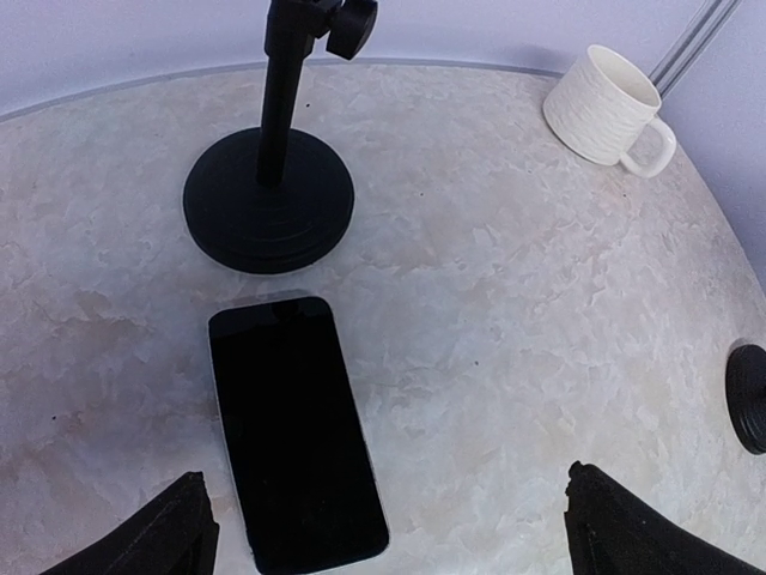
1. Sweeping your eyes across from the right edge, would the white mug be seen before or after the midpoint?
Before
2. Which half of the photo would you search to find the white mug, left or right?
Right
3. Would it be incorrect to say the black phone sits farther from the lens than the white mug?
Yes
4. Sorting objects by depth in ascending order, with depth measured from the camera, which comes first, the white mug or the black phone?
The black phone
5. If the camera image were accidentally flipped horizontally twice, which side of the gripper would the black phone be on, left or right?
Left
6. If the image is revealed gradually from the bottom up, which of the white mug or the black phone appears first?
The black phone
